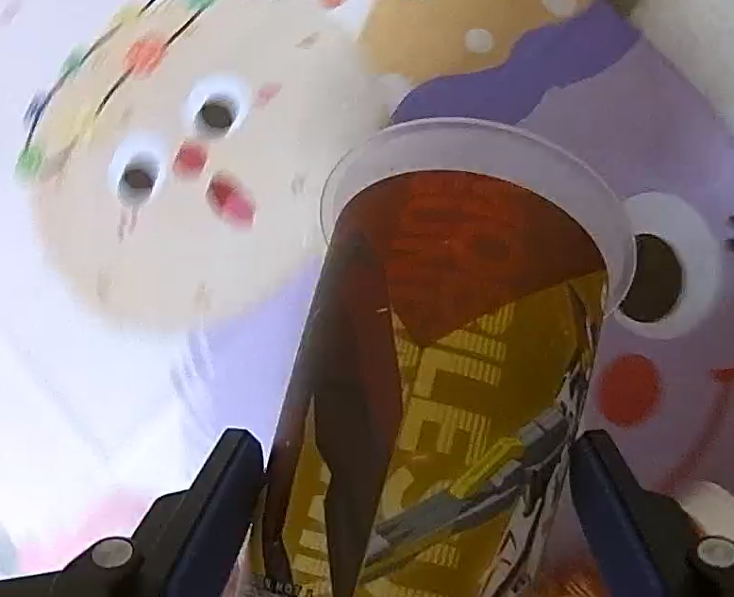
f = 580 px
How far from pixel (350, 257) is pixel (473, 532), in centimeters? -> The distance separating pixel (473, 532) and pixel (350, 257) is roughly 5.6 cm.
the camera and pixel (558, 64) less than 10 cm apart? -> No
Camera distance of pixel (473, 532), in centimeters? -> Measured from the camera, pixel (473, 532) is 8.9 cm away.
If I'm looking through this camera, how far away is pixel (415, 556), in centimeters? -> The camera sees pixel (415, 556) at a depth of 8.7 cm.
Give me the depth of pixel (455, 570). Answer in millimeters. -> The z-distance from the camera to pixel (455, 570) is 87 mm.
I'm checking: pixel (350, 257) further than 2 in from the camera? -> Yes
